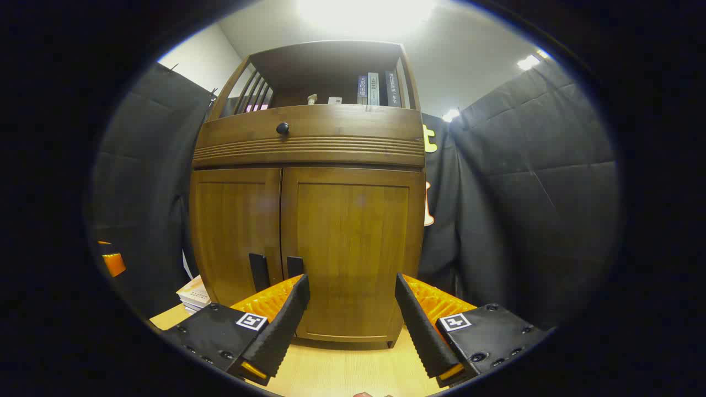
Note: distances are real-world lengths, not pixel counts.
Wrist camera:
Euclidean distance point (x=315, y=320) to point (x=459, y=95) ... 1.761 metres
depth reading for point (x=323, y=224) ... 0.320 metres
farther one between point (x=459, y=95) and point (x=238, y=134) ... point (x=459, y=95)
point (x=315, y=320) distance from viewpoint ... 0.332 metres
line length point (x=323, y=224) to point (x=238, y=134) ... 0.307 metres
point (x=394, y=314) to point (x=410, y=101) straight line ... 0.585 metres
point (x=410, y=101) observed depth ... 0.363 metres
